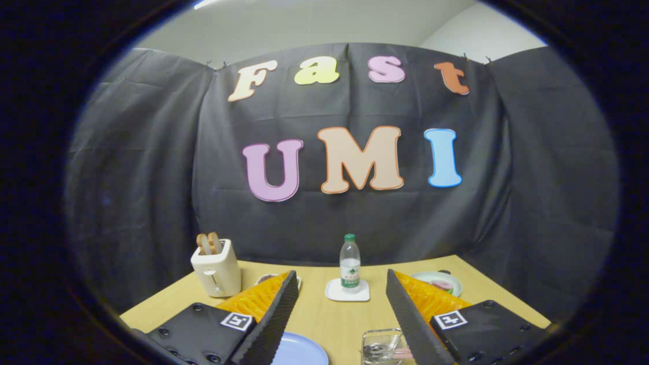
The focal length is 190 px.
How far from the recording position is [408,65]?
0.83 metres

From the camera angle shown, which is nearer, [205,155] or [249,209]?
[249,209]

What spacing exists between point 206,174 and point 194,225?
364 millimetres

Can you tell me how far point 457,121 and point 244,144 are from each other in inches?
43.62

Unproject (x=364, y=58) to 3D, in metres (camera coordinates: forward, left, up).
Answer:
(0.883, -0.201, 0.854)

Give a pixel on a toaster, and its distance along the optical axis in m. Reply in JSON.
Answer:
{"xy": [216, 270], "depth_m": 0.448}

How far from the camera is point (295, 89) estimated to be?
36.35 inches

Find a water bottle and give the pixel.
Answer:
(349, 264)

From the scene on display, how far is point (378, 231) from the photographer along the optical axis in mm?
774

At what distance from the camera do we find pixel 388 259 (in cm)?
75.3

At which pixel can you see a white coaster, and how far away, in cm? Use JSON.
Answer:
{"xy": [348, 291], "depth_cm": 49.2}

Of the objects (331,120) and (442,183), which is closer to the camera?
(442,183)

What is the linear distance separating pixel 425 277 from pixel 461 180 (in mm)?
538

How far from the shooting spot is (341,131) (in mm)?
849

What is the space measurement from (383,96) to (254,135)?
2.260ft

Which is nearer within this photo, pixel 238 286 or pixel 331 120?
pixel 238 286

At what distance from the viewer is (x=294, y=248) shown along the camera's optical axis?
2.710 feet

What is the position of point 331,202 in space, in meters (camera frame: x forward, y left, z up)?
(0.820, -0.031, -0.098)

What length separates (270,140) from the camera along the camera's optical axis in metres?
0.90

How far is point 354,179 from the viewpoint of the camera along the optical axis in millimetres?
817
